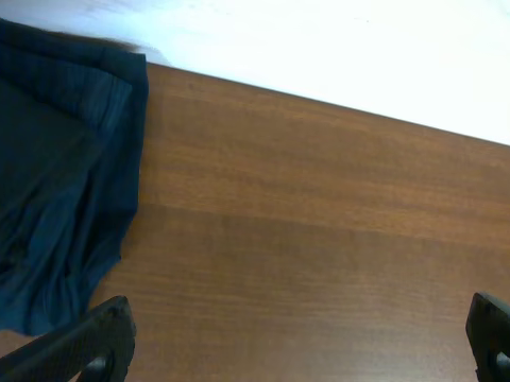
Could you tell me the side and height adjustment to line the gripper up with the cloth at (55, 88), in millimetres? A rough figure will do.
212 mm left and 23 mm up in the end effector's frame.
What's the camera depth reading for the cloth, in millimetres? A rough figure will do.
292 mm from the camera.
